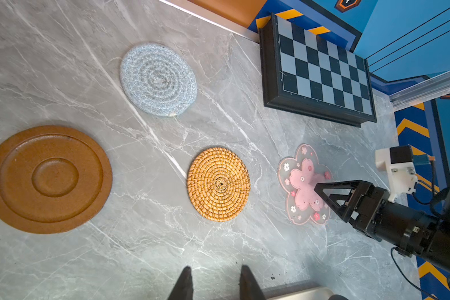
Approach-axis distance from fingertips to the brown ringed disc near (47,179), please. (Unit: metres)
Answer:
0.122 m more.
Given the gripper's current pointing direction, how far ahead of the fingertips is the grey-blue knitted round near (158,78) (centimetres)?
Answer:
Roughly 24.2 cm.
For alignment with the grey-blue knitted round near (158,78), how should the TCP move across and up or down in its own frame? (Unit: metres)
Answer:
Move 0.080 m to the left and 0.071 m up.
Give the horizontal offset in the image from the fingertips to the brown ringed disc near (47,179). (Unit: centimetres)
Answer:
Close to 18.1 cm to the left.
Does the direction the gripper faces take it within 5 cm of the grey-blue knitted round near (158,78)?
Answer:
no
